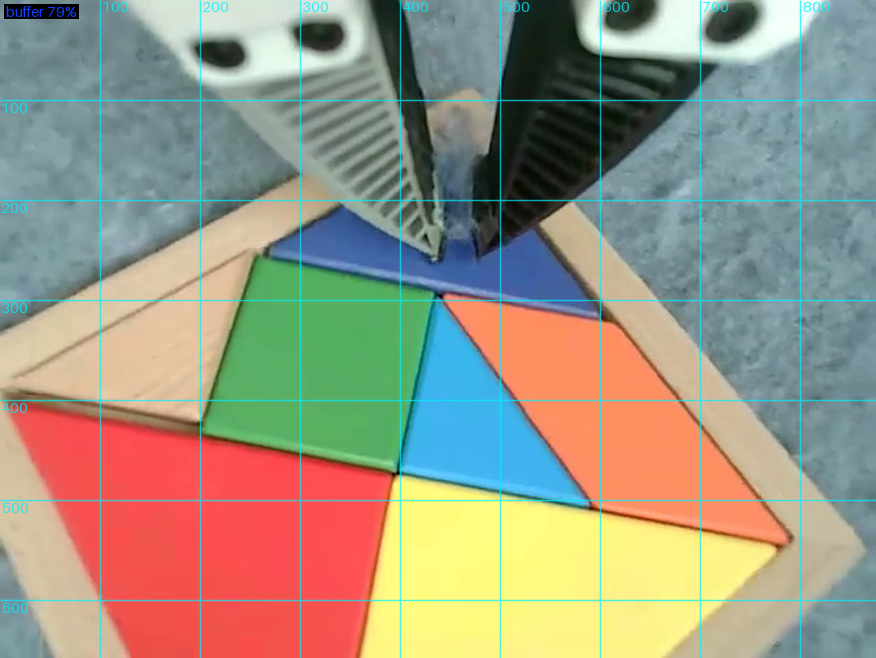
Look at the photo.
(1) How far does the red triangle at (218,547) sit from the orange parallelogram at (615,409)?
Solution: approx. 7.4 cm
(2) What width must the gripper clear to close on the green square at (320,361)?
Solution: approx. 3.5 cm
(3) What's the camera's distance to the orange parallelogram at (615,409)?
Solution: approx. 11.6 cm
